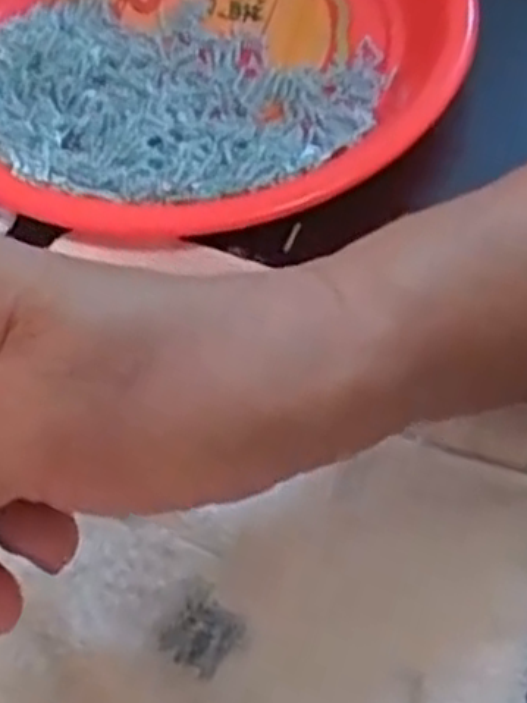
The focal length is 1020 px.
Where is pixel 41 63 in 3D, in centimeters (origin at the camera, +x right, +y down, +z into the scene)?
(-8.9, -11.5, 39.6)

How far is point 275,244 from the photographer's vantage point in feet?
1.18

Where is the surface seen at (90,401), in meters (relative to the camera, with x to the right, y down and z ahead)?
(-0.034, 0.009, 0.205)

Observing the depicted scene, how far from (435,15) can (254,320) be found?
219mm

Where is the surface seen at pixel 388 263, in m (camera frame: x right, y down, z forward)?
(0.030, -0.021, 0.243)

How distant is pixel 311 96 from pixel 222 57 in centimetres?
4.1

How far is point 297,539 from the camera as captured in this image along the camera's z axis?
30.1cm

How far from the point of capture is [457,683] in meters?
0.28

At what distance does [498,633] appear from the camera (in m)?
0.28

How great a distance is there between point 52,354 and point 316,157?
18.6cm

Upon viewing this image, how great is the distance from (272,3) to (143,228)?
0.437 ft

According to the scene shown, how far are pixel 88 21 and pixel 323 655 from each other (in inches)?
10.41

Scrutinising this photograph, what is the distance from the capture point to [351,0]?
41.7 centimetres

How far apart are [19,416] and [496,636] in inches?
5.88

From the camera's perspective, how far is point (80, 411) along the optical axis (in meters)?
0.20

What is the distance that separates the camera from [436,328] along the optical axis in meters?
0.23

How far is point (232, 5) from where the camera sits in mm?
421

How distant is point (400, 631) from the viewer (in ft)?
0.94
